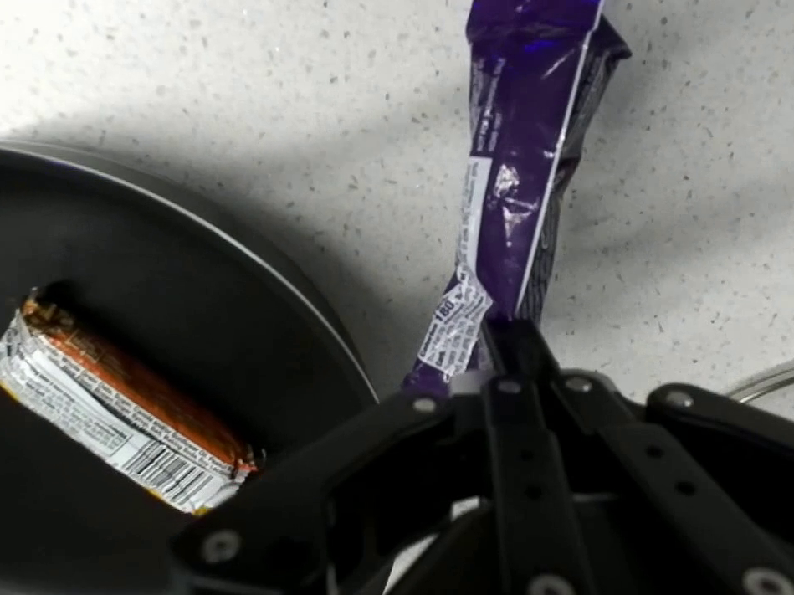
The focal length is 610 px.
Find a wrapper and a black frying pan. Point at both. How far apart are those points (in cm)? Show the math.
Wrapper: pixel (71, 377), depth ~ 23.8 cm
Black frying pan: pixel (4, 520), depth ~ 29.7 cm
Difference across the image ~ 10.1 cm
Depth difference = 29.7 - 23.8 = 5.9 cm
Straight-line distance = sqrt(difference across the image**2 + depth difference**2) = sqrt(10.1**2 + 5.9**2) = 11.7 cm
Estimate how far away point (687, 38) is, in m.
0.224
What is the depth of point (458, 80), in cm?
22.7
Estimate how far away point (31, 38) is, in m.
0.214
